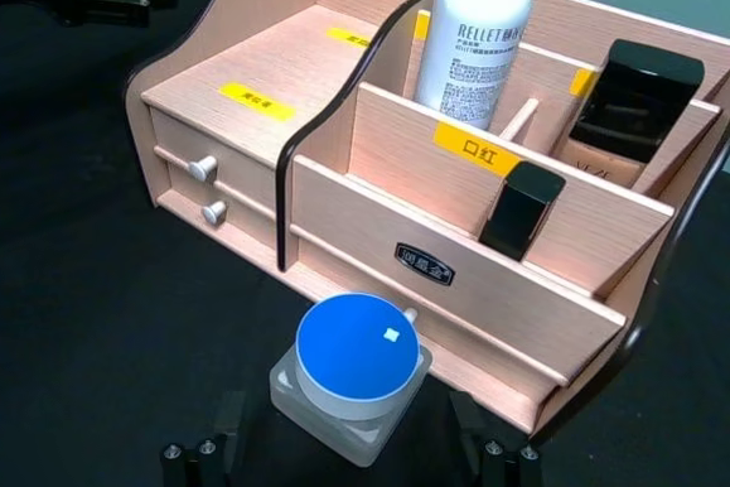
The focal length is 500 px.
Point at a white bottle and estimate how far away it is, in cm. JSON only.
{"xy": [482, 9], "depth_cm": 21.3}
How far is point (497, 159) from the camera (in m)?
0.24
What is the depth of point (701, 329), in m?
0.30
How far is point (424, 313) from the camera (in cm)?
25.9
